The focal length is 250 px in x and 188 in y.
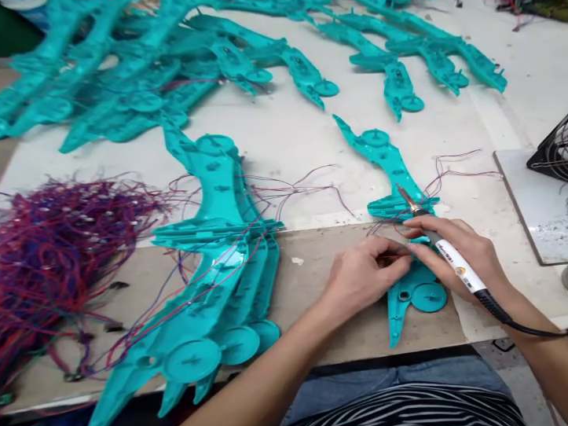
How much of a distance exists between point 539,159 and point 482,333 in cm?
31.4

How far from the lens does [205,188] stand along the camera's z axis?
14.27 inches

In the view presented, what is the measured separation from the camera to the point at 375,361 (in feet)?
0.999

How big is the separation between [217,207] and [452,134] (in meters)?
0.369

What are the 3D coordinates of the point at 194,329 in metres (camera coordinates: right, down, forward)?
(-0.077, 0.143, 0.270)

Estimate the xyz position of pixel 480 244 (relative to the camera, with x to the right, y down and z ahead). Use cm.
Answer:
(15.8, 3.2, 16.7)

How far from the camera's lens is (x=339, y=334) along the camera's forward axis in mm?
265

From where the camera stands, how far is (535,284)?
201mm

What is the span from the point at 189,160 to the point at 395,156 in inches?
10.51

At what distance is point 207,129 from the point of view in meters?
0.521

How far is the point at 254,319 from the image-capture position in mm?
296

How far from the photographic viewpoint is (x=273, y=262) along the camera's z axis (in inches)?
12.82

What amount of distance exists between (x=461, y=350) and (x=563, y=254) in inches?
11.04

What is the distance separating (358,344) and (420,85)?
557 millimetres

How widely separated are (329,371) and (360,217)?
0.292 m

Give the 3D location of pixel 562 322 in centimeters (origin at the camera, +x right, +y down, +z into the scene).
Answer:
(29.7, 16.0, 16.8)

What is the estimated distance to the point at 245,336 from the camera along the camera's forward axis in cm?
27.5

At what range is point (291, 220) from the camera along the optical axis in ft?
1.205
